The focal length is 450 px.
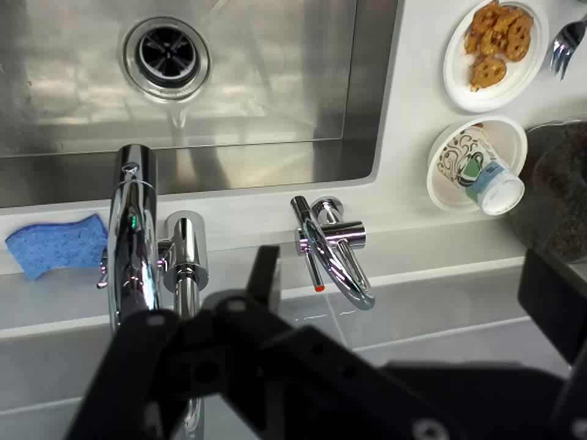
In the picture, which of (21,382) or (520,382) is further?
(21,382)

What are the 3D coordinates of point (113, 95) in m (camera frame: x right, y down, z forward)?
(-0.258, -0.180, 0.661)

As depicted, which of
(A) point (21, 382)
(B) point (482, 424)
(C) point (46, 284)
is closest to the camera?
(B) point (482, 424)

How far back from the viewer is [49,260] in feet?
2.002

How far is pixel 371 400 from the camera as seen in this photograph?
0.074 metres

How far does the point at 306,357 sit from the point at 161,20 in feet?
2.082

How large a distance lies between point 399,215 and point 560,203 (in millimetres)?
227

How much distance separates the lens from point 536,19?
0.565 meters

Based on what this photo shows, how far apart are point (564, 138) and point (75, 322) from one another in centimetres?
70.4

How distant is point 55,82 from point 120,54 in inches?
3.68

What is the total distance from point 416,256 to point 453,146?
16.8 centimetres

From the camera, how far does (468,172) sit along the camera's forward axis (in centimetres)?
61.5

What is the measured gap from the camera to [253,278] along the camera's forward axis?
0.136 metres

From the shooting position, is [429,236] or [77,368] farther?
[429,236]

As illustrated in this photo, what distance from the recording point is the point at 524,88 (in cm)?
61.2

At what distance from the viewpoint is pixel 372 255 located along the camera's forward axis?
66.6 cm

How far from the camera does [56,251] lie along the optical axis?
0.605m

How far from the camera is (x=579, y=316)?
0.122 metres

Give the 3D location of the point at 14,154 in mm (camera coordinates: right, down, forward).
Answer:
(-403, -95, 674)

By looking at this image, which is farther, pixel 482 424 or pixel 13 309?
pixel 13 309

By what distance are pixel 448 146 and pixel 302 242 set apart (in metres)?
0.249

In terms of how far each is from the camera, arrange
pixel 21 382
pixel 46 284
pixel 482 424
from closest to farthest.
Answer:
pixel 482 424 → pixel 21 382 → pixel 46 284

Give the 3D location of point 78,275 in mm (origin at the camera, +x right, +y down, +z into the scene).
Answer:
(-296, 77, 636)
